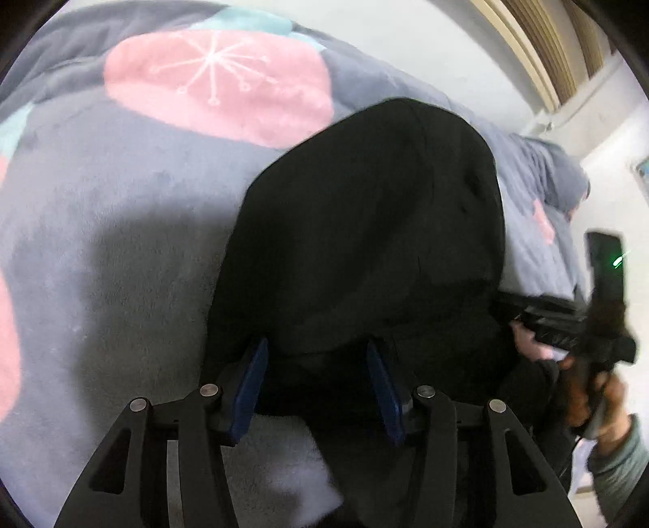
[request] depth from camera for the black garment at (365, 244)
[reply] 12.1 cm.
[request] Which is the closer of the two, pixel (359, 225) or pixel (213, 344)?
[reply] Pixel (213, 344).
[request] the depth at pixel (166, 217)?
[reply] 10.1 cm.
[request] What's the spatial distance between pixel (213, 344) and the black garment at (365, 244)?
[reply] 8.4 cm.
